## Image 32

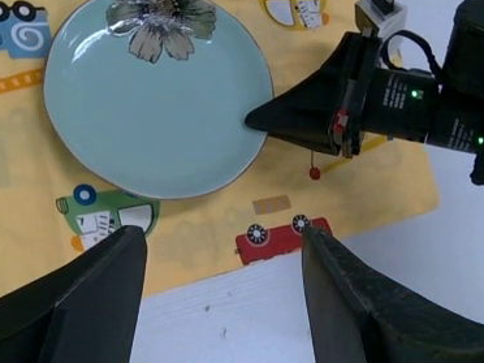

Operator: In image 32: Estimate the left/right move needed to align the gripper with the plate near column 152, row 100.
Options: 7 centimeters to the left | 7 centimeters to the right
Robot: 7 centimeters to the left
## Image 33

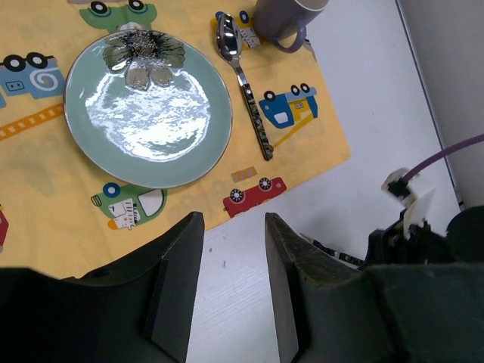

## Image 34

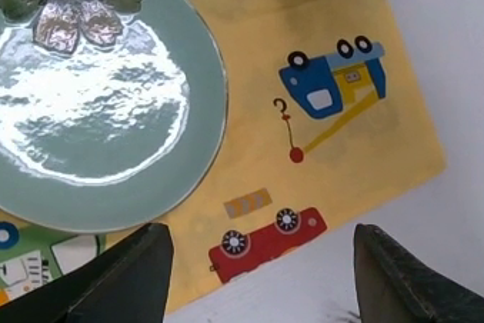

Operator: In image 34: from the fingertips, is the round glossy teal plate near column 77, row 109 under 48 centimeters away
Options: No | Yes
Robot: Yes
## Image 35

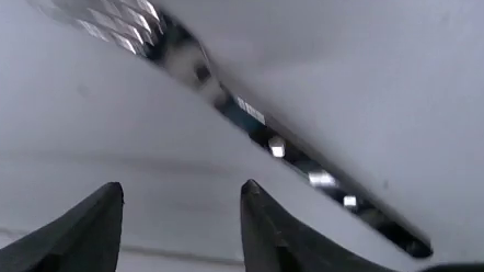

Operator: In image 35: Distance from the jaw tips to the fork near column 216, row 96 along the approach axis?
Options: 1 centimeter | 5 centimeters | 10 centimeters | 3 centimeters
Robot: 5 centimeters
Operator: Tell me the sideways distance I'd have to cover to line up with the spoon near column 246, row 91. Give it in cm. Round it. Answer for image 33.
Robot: 1 centimeter to the right
